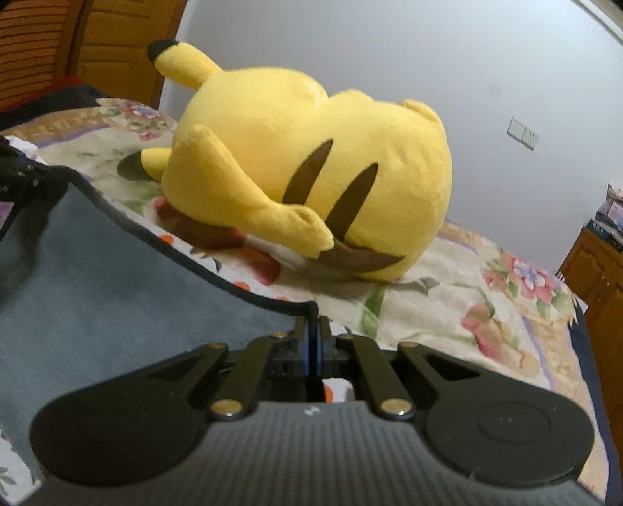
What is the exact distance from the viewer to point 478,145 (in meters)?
1.126

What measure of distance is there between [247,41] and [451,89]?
42.09 inches

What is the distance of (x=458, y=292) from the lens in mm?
427

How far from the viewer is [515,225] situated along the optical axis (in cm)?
121.3

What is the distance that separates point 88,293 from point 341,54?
1411mm

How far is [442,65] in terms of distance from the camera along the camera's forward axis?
3.338ft

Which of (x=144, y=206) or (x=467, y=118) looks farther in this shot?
(x=467, y=118)

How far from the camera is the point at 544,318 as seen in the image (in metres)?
0.454

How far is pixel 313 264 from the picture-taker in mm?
369

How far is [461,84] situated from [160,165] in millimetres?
1290

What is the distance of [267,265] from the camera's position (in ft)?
1.122

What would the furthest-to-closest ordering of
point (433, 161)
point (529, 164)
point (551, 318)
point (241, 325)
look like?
point (529, 164), point (551, 318), point (433, 161), point (241, 325)

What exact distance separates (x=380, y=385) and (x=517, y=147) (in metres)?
1.487

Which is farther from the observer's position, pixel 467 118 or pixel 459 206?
pixel 459 206

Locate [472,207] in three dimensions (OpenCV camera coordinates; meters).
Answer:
(0.791, -0.235, 1.259)

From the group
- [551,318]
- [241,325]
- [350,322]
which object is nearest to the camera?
[241,325]

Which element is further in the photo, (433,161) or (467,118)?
(467,118)

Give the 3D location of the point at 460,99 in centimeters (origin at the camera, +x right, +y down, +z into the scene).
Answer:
(68.1, -71.7, 106.2)

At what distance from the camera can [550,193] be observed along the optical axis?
1.071 meters

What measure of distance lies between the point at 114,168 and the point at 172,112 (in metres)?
1.439

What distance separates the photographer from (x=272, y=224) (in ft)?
0.922

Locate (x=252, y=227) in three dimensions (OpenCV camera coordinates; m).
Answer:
(-0.062, -0.027, 0.288)

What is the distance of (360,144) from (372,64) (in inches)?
45.17
